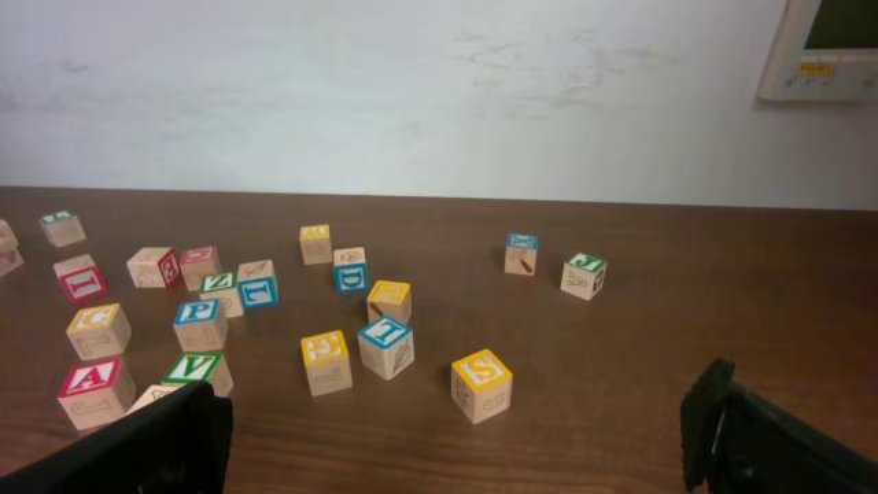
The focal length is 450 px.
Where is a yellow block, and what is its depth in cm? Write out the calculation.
Position in the image: (324, 349)
Edge pixels: (303, 353), (345, 343)
Size in the image = √((345 - 303)² + (353 - 343)²) = 43 px
Actual size ≈ 3.0 cm
Distance = focal length · actual size / size in the image = 450 · 3.0 / 43 = 31.4 cm
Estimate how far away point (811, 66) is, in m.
0.524
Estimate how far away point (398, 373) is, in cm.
34.3
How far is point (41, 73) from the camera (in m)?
0.604
